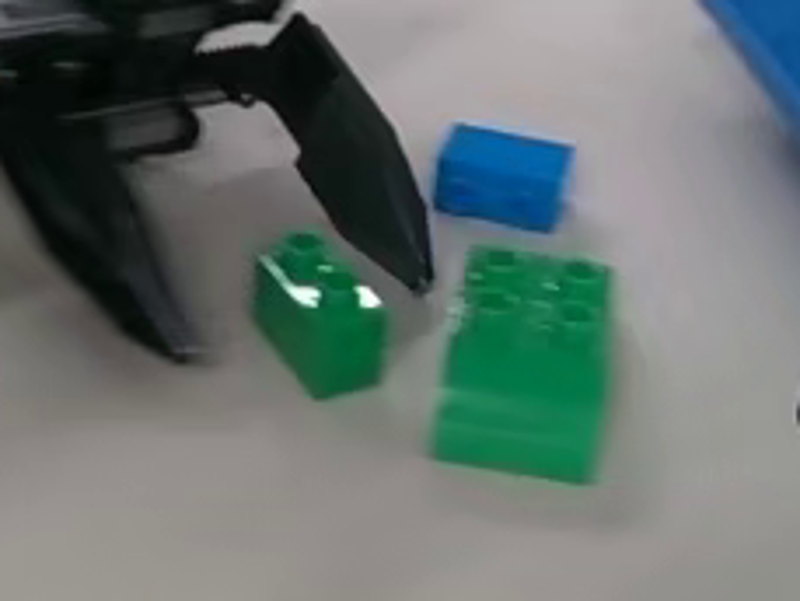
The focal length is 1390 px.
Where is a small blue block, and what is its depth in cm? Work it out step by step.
Position in the image: (494, 176)
Opposite edges: (437, 165), (563, 190)
Apparent size = sqrt((563 - 437)**2 + (190 - 165)**2) = 128 px
Actual size ~ 3.0 cm
Depth = focal length * actual size / apparent size = 1390 * 3.0 / 128 = 32.6 cm
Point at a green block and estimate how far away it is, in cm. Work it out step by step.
Position in the image: (323, 323)
Opposite edges: (270, 248), (374, 383)
Apparent size = sqrt((374 - 270)**2 + (383 - 248)**2) = 170 px
Actual size ~ 3.5 cm
Depth = focal length * actual size / apparent size = 1390 * 3.5 / 170 = 28.6 cm
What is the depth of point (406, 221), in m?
0.305
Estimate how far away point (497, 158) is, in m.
0.328
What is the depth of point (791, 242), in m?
0.329
